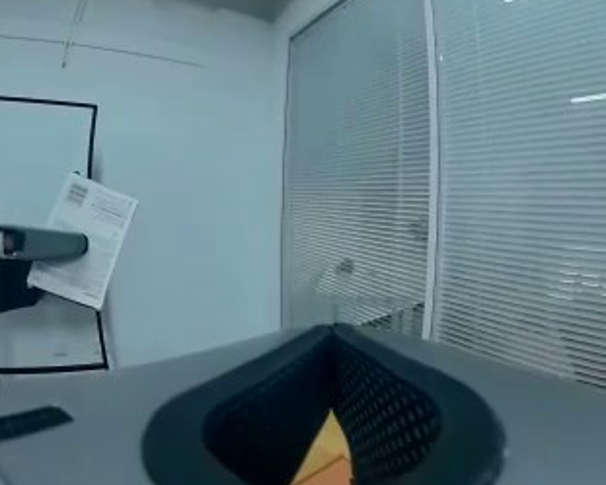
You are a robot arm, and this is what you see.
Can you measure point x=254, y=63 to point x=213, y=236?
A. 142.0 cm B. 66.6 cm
A
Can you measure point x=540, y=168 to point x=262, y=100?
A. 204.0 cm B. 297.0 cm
A
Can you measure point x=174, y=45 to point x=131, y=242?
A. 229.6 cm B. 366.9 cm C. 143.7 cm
C
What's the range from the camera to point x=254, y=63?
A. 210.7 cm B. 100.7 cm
A
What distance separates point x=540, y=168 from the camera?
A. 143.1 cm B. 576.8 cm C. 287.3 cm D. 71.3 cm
D
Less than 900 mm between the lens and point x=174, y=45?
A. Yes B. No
B
